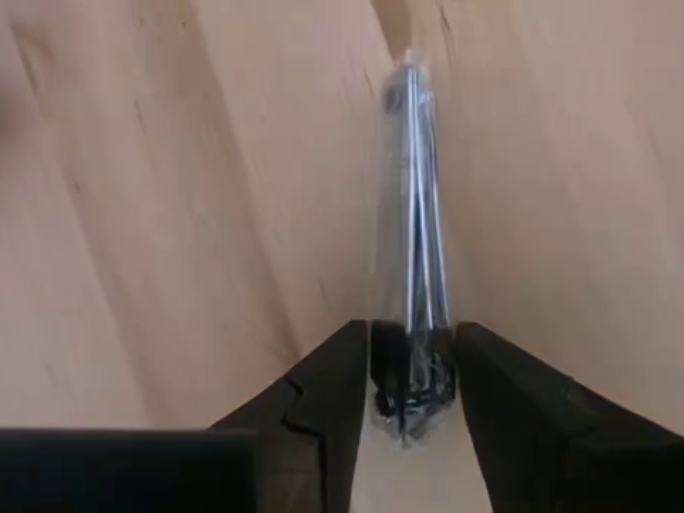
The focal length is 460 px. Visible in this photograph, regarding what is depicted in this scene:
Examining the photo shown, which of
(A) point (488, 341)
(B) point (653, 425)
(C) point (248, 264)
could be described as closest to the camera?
(B) point (653, 425)

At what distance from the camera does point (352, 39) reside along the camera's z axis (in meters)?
0.103

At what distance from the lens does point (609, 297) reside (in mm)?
96

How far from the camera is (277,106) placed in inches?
4.25

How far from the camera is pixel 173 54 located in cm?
11.2

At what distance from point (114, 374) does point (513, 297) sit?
0.100 metres

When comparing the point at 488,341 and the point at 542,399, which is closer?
the point at 542,399

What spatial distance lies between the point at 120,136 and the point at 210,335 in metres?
0.053

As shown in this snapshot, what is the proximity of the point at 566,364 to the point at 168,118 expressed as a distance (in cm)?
10.8

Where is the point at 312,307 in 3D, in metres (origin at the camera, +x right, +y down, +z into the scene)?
(-0.007, 0.012, 0.109)

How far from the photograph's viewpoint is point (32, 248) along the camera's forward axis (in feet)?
0.405

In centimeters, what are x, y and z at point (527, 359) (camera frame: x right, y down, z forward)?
(3.4, 1.9, 8.2)

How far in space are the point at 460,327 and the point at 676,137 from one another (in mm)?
60

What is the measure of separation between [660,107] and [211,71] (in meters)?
0.099

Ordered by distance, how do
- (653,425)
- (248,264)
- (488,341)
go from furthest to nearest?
(248,264), (488,341), (653,425)

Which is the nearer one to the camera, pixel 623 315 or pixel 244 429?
pixel 244 429

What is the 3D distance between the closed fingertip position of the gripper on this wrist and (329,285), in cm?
2.5

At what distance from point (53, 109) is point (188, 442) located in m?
0.114

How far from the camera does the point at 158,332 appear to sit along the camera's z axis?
0.118 m

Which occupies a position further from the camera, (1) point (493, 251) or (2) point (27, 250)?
(2) point (27, 250)

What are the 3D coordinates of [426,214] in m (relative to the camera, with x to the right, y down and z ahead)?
(0.018, -0.009, 0.098)

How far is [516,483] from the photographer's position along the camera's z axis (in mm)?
73

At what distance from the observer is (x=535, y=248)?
98 millimetres

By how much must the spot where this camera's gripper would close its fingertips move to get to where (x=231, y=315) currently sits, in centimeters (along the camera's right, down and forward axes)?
(-4.6, -0.5, 0.6)

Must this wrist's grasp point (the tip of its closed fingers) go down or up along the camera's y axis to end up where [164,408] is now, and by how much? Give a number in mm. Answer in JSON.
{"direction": "down", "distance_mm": 19}

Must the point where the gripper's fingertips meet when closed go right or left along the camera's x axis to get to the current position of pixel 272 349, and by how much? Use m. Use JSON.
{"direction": "left", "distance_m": 0.035}

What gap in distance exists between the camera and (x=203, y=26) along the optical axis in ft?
0.362
